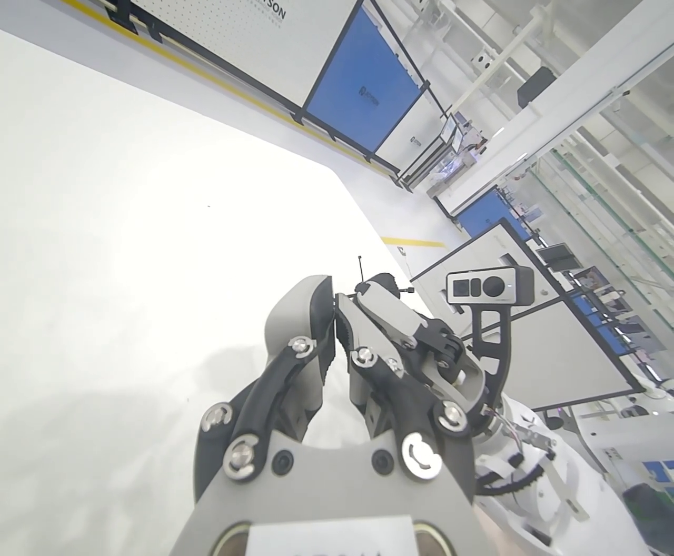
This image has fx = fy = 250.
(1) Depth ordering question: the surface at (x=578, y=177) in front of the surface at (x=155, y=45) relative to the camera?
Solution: No.
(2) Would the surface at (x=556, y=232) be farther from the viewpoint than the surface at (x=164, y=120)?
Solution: Yes.
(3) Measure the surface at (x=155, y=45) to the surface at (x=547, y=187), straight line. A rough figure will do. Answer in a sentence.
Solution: The distance is about 16 feet.
